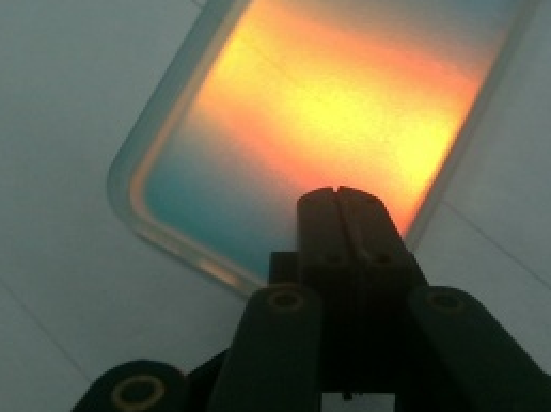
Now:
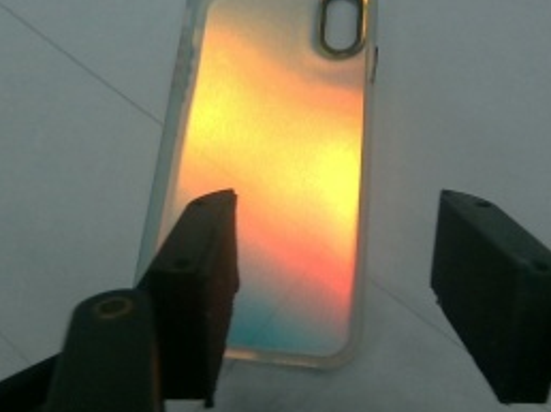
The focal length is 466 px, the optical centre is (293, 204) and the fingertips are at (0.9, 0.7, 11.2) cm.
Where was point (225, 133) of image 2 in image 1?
[296, 28]
